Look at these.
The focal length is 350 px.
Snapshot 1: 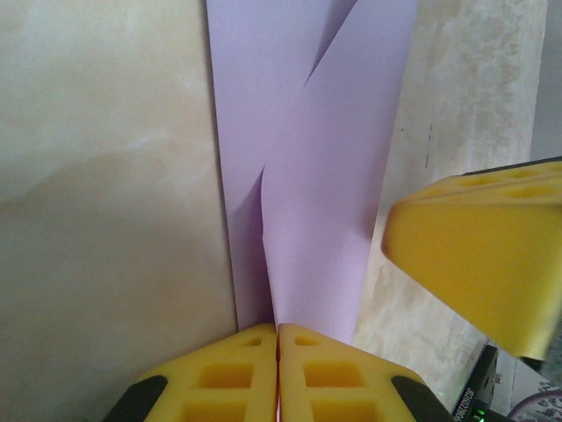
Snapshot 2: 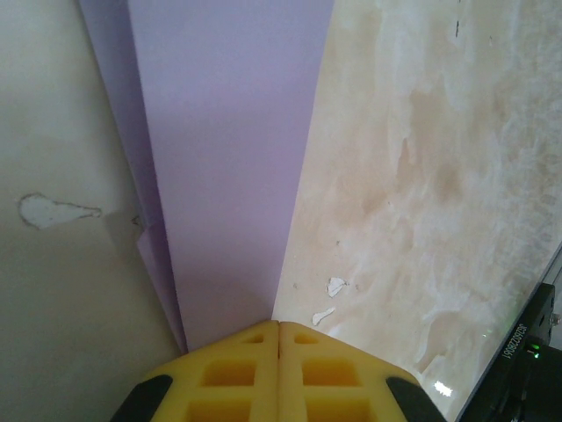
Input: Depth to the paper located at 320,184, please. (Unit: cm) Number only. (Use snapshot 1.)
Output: 9.9
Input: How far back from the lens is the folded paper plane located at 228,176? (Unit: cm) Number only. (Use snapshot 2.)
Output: 6.8
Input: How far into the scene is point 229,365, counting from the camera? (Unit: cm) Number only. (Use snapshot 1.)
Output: 7.1
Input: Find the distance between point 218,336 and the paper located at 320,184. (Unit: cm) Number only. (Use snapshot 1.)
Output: 4.9
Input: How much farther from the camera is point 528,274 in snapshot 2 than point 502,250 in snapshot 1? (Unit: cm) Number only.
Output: 21.6
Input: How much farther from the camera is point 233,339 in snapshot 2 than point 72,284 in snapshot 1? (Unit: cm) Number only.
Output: 2.1
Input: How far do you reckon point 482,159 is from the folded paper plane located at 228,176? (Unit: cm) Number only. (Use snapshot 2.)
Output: 16.8
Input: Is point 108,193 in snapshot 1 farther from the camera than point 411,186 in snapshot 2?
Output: No
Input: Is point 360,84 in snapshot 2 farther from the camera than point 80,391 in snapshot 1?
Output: Yes
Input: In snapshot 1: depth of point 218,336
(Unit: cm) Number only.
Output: 8.5
